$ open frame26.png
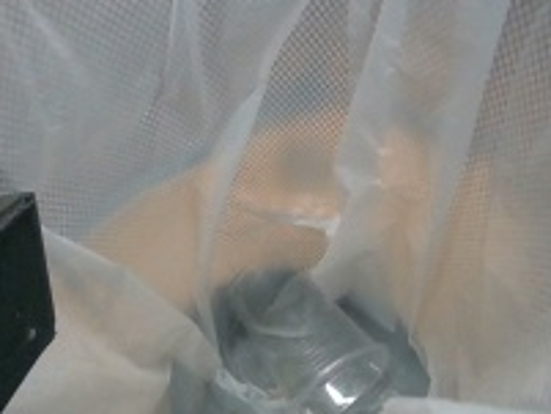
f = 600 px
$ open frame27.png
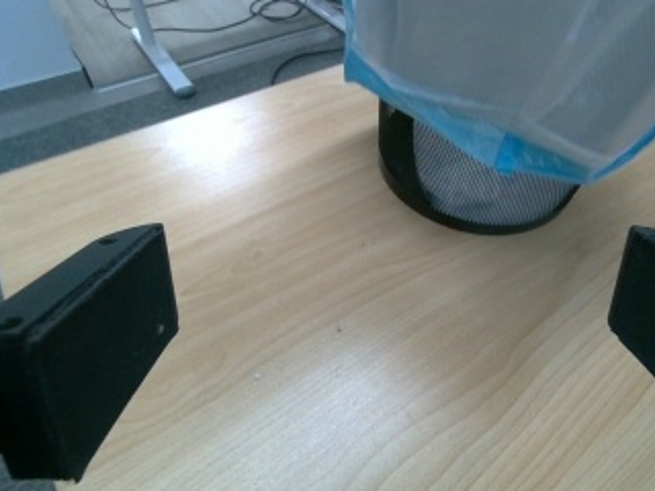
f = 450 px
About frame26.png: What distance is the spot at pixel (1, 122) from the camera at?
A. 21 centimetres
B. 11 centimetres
A.
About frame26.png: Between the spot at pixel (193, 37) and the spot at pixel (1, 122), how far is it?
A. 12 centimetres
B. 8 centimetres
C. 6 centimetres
B.
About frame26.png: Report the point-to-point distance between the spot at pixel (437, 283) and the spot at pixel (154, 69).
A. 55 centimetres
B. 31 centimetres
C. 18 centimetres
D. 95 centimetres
C.
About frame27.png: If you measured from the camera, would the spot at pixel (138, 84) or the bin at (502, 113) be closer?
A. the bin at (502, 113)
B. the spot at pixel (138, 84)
A.
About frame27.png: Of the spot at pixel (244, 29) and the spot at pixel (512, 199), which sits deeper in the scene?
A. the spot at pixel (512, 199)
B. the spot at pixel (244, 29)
B.
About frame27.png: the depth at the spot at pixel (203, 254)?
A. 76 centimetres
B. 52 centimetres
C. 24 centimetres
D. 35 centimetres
D.
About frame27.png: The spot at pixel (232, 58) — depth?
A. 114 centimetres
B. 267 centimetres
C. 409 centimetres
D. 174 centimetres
D.
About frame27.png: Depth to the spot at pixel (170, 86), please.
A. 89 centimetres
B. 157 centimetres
B.
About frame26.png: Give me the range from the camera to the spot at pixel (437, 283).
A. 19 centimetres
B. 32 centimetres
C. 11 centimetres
B.
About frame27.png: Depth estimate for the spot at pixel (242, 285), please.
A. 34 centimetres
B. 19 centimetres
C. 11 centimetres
A.
